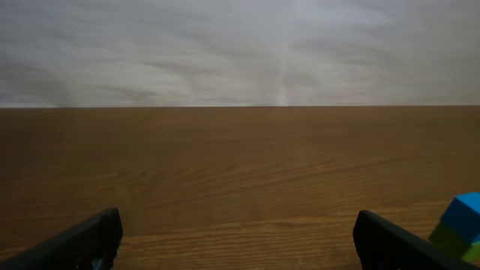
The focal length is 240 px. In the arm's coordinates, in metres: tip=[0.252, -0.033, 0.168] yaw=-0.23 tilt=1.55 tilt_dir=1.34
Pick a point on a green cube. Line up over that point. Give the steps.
Green cube: at (451, 241)
Spot straight below the gripper: below the image
Error right in the image ≈ 0.200 m
Error up in the image ≈ 0.093 m
Image right, in the arm's axes = (cos(yaw), sin(yaw)) = (cos(-0.23), sin(-0.23)) = (0.974, -0.228)
Image up, in the arm's axes = (-sin(yaw), cos(yaw)) = (0.228, 0.974)
Move = error right · image right + error up · image up = 0.200 · (0.974, -0.228) + 0.093 · (0.228, 0.974) = (0.216, 0.045) m
New position = tip + move = (0.252, -0.033) + (0.216, 0.045) = (0.468, 0.012) m
Distance to move = √(0.216² + 0.045²) = 0.221 m
Already lined up (within 0.02 m)? 0.221 ≥ 0.02, so no
